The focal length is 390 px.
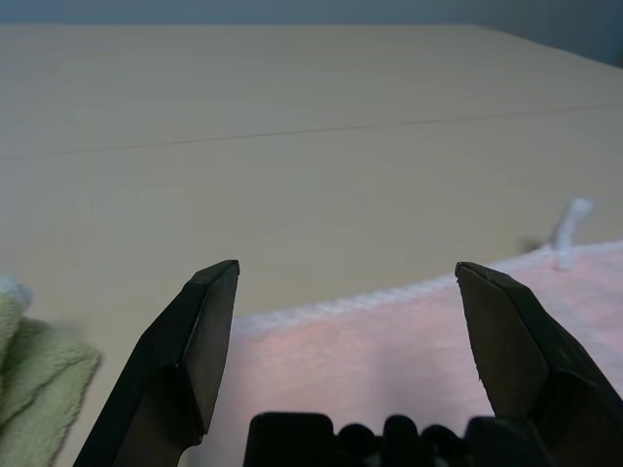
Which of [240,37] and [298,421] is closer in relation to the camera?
[298,421]

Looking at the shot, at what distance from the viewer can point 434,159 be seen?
1.218 ft

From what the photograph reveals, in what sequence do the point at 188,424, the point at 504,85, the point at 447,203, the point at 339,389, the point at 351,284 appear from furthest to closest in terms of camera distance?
the point at 504,85
the point at 447,203
the point at 351,284
the point at 339,389
the point at 188,424

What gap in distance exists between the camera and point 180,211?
279mm

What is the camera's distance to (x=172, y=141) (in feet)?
1.220

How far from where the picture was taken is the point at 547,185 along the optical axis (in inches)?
13.47

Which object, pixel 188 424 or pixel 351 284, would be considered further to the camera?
pixel 351 284

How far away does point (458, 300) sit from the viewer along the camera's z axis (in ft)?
0.731

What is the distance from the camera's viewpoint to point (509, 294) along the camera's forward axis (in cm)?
9.0

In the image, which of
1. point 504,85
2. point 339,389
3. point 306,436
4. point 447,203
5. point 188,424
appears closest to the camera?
point 306,436

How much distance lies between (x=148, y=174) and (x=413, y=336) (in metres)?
0.246

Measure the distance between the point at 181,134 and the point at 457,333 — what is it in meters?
0.314

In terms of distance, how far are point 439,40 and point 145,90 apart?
0.639m

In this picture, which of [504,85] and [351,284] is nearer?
[351,284]

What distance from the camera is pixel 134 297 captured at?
0.212m

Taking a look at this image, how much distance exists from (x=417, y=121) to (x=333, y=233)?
25.1 centimetres

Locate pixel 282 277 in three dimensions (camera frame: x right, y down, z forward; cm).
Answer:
(-1.7, 2.4, 23.1)

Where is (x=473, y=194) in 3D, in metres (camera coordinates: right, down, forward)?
(0.137, -0.036, 0.323)

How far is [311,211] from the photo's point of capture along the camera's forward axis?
28.8 cm

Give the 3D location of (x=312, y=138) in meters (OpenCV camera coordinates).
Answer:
(0.002, -0.101, 0.395)

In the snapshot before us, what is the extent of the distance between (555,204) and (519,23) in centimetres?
99.3

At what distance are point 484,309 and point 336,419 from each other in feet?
0.303

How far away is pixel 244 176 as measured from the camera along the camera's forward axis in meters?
0.325
